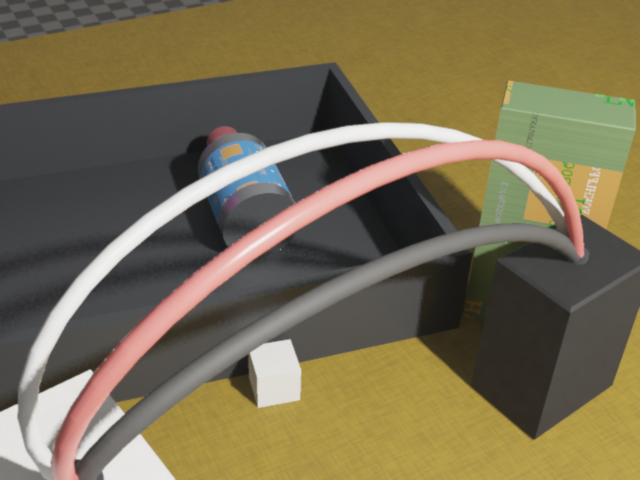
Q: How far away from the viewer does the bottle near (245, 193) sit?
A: about 0.716 m
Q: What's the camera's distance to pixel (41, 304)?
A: about 0.699 m
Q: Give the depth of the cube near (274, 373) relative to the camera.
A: about 0.615 m
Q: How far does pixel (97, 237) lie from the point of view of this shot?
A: about 0.765 m
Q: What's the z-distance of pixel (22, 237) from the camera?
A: about 0.762 m
